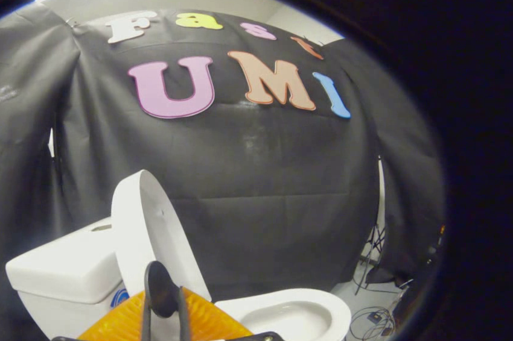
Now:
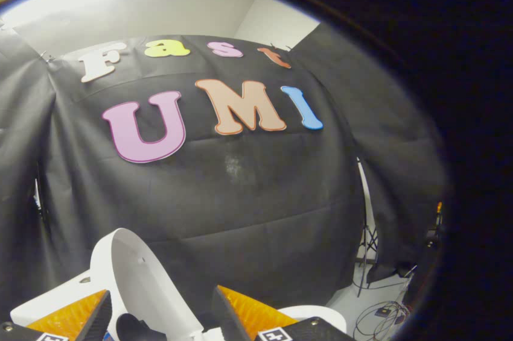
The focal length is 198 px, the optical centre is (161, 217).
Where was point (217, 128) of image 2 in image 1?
[247, 95]
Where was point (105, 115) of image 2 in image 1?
[131, 72]
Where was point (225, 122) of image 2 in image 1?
[256, 91]
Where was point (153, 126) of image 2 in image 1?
[181, 85]
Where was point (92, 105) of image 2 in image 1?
[118, 62]
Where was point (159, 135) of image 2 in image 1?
[187, 94]
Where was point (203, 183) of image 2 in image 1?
[227, 146]
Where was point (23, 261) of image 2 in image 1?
[29, 211]
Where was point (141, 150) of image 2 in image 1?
[166, 106]
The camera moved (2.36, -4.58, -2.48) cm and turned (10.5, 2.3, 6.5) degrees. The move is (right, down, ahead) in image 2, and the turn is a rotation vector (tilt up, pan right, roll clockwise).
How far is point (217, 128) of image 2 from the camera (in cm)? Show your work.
Same point in image 1: (247, 95)
Lens distortion: too large to triangulate
Estimated depth ≈ 66.3 cm
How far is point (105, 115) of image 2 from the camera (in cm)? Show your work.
Same point in image 1: (131, 72)
Lens distortion: too large to triangulate
Estimated depth ≈ 68.0 cm
